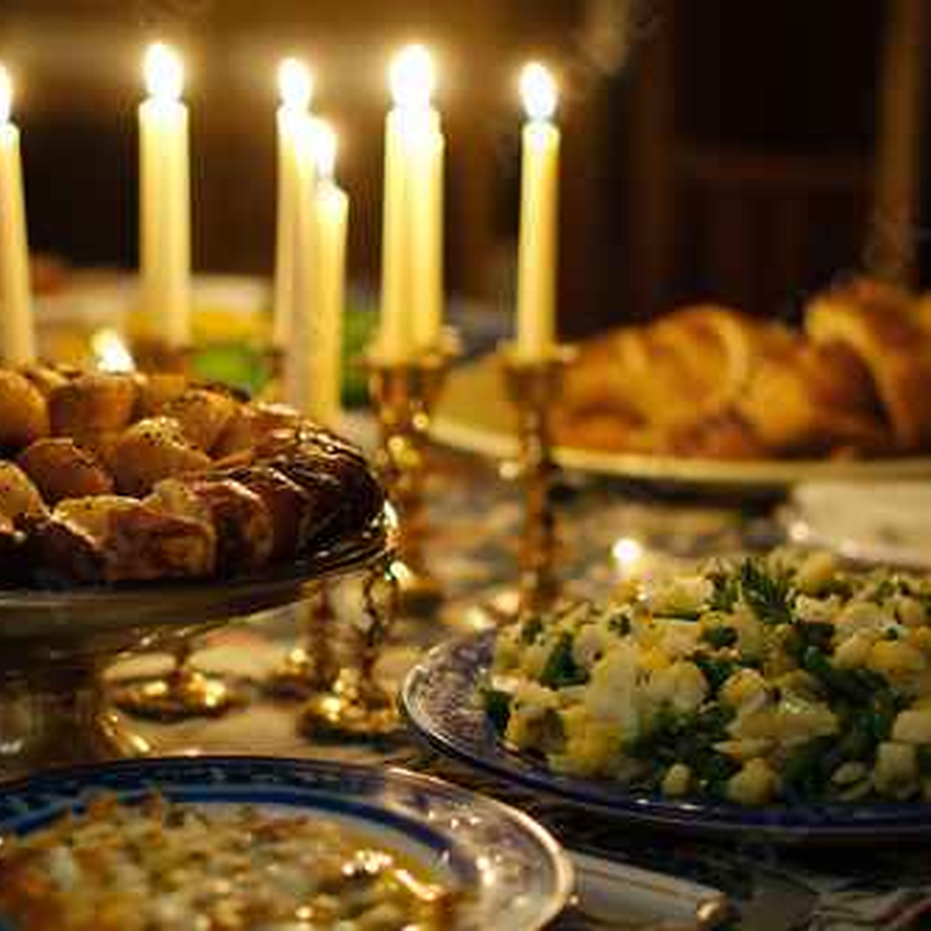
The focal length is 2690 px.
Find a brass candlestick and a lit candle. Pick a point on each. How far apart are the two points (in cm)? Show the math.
Brass candlestick: at (408, 452), depth ≈ 135.0 cm
Lit candle: at (411, 213), depth ≈ 132.1 cm
Gap in the image plane ≈ 11.8 cm
Depth gap = 135.0 − 132.1 = 2.9 cm
Straight-line distance = √(gap in the image plane² + depth gap²) = √(11.8² + 2.9²) = 12.2 cm
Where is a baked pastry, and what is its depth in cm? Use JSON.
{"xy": [1, 478], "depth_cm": 106.0}
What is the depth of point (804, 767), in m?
1.012
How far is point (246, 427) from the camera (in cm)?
116.1
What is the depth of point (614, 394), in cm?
173.5
